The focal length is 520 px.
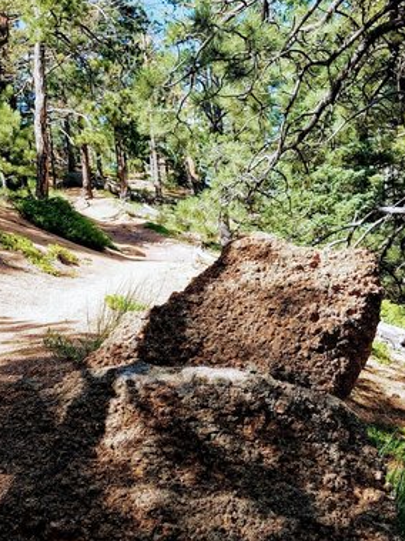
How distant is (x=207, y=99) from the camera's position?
6.09 metres

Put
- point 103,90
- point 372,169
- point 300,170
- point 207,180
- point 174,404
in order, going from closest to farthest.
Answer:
point 174,404 < point 300,170 < point 207,180 < point 372,169 < point 103,90

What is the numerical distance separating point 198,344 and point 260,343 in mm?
337

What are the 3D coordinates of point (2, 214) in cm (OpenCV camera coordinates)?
(-524, -142, 1387)

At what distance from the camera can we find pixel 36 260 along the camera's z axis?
10.6 metres

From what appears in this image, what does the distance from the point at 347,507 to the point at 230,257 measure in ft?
5.85

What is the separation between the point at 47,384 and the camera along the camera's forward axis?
236 cm

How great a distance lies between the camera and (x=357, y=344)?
114 inches

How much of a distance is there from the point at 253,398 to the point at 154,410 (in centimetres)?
40

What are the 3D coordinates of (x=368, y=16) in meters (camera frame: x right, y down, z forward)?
(1.93, -2.92, 6.49)

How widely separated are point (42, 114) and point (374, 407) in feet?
44.7

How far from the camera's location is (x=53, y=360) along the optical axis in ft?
9.71

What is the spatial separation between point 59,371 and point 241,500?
1.29m

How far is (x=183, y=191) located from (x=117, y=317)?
3780 centimetres

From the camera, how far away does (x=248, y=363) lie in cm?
276

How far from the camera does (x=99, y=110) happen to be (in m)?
15.0

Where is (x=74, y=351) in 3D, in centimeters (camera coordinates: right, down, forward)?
(-80, 51, 323)

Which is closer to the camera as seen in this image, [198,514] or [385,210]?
[198,514]

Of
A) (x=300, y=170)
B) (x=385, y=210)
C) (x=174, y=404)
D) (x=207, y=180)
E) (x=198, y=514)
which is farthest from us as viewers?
(x=207, y=180)

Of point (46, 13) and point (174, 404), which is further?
point (46, 13)

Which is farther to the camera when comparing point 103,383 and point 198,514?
point 103,383

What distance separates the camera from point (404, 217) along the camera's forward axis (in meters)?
5.24

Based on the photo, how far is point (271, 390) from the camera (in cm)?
212
